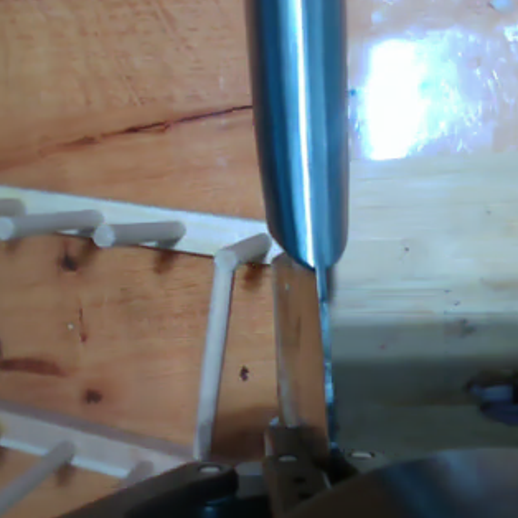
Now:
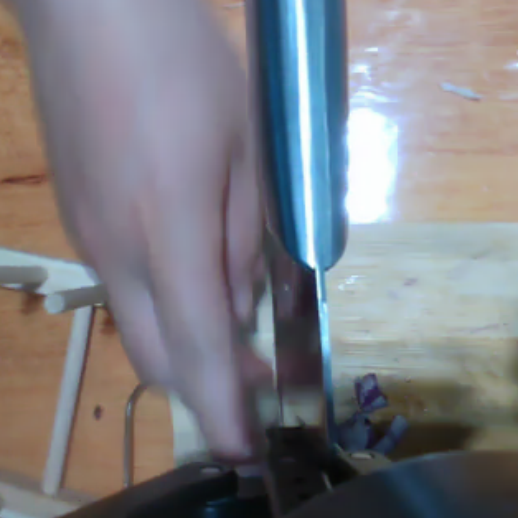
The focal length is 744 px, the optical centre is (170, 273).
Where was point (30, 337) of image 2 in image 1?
[165, 296]
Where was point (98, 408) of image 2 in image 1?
[243, 369]
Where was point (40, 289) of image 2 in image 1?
[177, 245]
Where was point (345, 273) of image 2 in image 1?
out of view
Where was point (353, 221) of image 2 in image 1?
out of view
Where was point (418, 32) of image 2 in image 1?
out of view
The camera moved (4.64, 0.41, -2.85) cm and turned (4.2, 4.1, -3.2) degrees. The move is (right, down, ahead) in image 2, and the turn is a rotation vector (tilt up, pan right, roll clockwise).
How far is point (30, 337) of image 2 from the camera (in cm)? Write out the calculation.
In image 1: (165, 296)
Lens distortion: small
With the camera's turn undone = (165, 296) rotated by (-4.2, -4.1, 3.2) degrees = (109, 349)
Shift in x = 109 − 30 = 79 px
Pixels from centre = 109 − 170 = -61 px
Depth = (focal length × move right − pixels from centre × move ahead) / shift = (744 × 4.64 − (-61) × (-2.85)) / 79 = (3452.16 − 173.85) / 79 = 3278.31 / 79 = 41.5 cm
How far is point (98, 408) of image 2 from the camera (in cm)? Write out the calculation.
In image 1: (243, 369)
Lens distortion: small
With the camera's turn undone = (243, 369) rotated by (-4.2, -4.1, 3.2) degrees = (183, 427)
Shift in x = 183 − 98 = 85 px
Pixels from centre = 183 − 170 = 13 px
Depth = (focal length × move right − pixels from centre × move ahead) / shift = (744 × 4.64 − 13 × (-2.85)) / 85 = (3452.16 − (-37.05)) / 85 = 3489.21 / 85 = 41.0 cm
